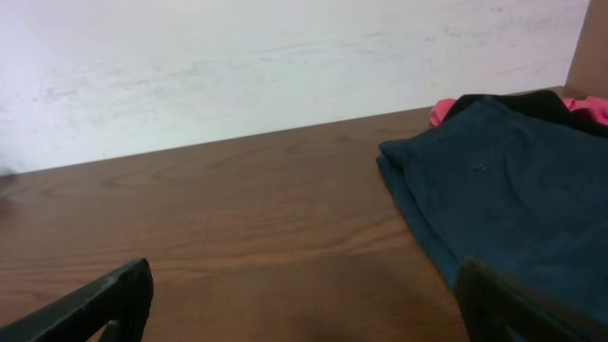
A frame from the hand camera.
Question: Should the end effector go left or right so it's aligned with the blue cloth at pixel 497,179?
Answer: Right, judging by the image.

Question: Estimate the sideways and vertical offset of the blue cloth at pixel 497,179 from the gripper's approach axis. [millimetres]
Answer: Move the gripper 240 mm to the right and 96 mm down.

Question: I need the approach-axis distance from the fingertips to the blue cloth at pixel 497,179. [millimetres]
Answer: Approx. 268 mm.

